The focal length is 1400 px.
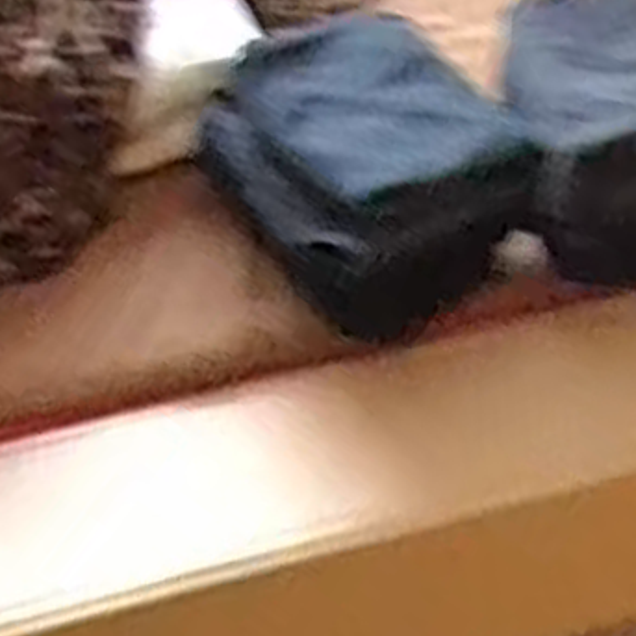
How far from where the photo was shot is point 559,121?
1244 millimetres

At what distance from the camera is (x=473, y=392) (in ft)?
4.510

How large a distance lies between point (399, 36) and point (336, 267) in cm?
25.5

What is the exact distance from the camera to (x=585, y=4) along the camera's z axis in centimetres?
140.6

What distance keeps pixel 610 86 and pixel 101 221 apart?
1.668 ft

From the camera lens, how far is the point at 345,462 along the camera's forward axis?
1.400 m

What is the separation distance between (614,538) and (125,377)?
602mm

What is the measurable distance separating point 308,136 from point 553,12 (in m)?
0.354

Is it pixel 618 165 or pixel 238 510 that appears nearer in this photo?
pixel 618 165

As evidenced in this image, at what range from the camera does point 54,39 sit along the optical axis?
54.55 inches

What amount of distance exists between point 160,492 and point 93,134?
35.1 cm

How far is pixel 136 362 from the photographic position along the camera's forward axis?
1.337m

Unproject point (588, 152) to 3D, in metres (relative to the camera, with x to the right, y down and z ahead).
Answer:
(0.242, -0.147, 1.241)

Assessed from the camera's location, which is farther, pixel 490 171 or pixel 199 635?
pixel 199 635

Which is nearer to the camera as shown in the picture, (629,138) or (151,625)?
(629,138)

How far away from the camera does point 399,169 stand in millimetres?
1190

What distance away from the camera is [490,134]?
1.223m

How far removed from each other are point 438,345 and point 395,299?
0.271ft

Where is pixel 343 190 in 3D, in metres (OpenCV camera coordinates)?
(0.022, -0.109, 1.187)

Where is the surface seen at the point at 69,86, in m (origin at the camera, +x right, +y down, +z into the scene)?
(-0.247, -0.230, 1.383)

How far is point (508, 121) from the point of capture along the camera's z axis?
4.049 ft
